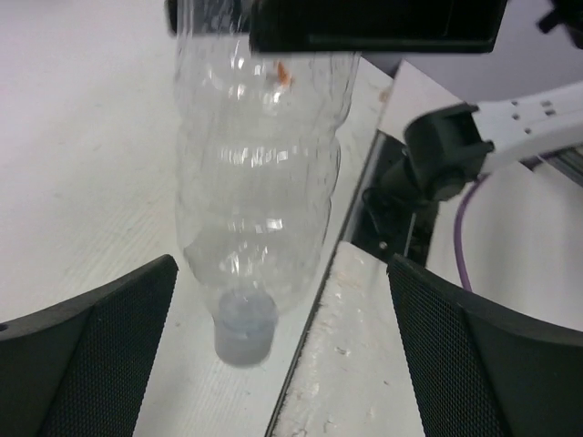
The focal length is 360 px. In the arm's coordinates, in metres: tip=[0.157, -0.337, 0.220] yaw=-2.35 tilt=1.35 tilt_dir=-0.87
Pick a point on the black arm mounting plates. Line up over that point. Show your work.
Black arm mounting plates: pixel (392, 215)
Where the gripper would land: (197, 350)
Offset right in the picture ≈ 0.224 m
Offset up in the picture ≈ 0.178 m
Picture right, in the arm's axes = (cos(yaw), sin(yaw)) = (cos(-2.35), sin(-2.35)) = (-0.703, -0.711)
Picture up, in the arm's axes = (-sin(yaw), cos(yaw)) = (0.711, -0.703)
Move = offset right × picture right + offset up × picture up = 0.224 × (-0.703, -0.711) + 0.178 × (0.711, -0.703) = (-0.031, -0.284) m
Goal = tip + move = (0.157, -0.337) + (-0.031, -0.284) = (0.126, -0.621) m
Length of the move = √((-0.031)² + (-0.284)²) = 0.286 m
Already lined up (within 0.02 m)? 0.286 ≥ 0.02, so no
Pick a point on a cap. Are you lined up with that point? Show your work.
Cap: pixel (244, 330)
Where the gripper would land: (197, 350)
Offset right in the picture ≈ 0.041 m
Offset up in the picture ≈ 0.021 m
Picture right, in the arm's axes = (cos(yaw), sin(yaw)) = (cos(-2.35), sin(-2.35)) = (-0.703, -0.711)
Picture up, in the arm's axes = (-sin(yaw), cos(yaw)) = (0.711, -0.703)
Move = offset right × picture right + offset up × picture up = 0.041 × (-0.703, -0.711) + 0.021 × (0.711, -0.703) = (-0.014, -0.044) m
Goal = tip + move = (0.157, -0.337) + (-0.014, -0.044) = (0.143, -0.381) m
Length of the move = √((-0.014)² + (-0.044)²) = 0.046 m
Lined up (within 0.02 m)? 0.046 ≥ 0.02, so no
